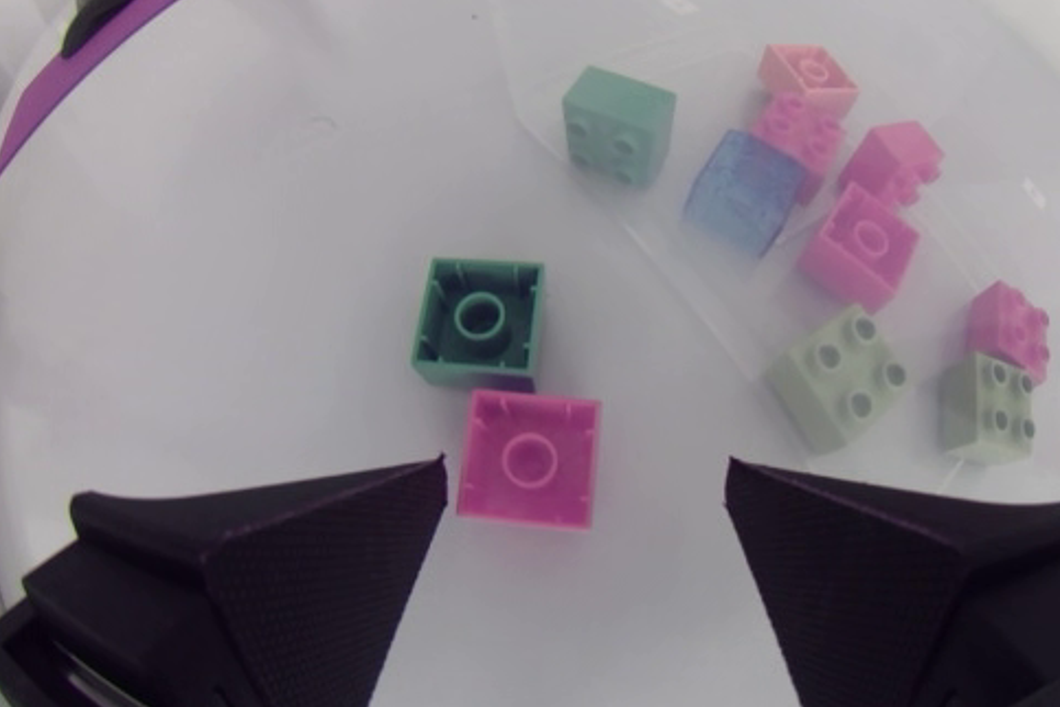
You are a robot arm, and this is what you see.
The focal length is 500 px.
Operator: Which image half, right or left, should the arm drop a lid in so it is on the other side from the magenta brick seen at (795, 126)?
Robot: left
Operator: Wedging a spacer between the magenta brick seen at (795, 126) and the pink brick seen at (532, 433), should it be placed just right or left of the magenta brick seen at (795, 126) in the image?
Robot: left
